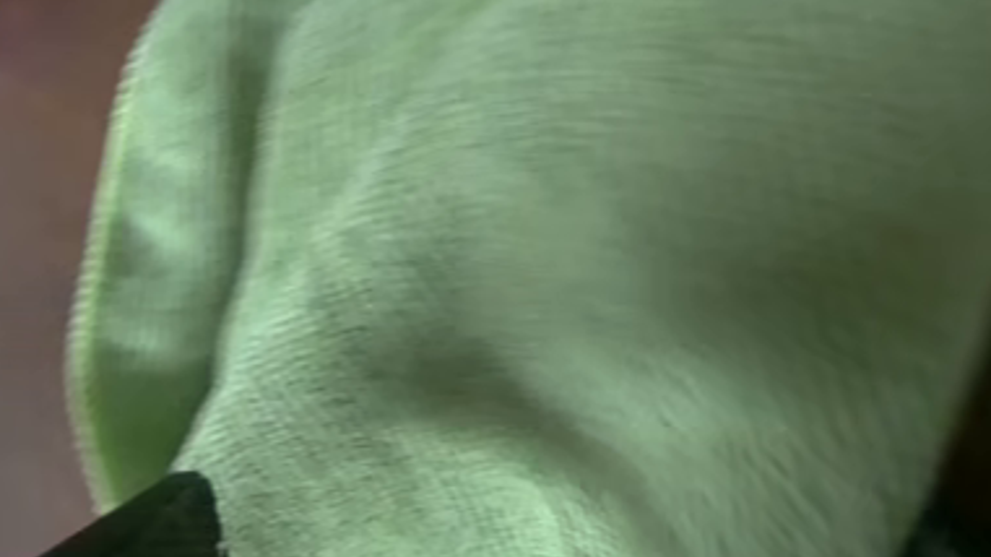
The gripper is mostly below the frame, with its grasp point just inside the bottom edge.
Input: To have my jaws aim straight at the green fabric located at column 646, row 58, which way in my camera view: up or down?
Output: up
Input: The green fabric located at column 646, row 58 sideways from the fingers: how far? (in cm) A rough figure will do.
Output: right: 1
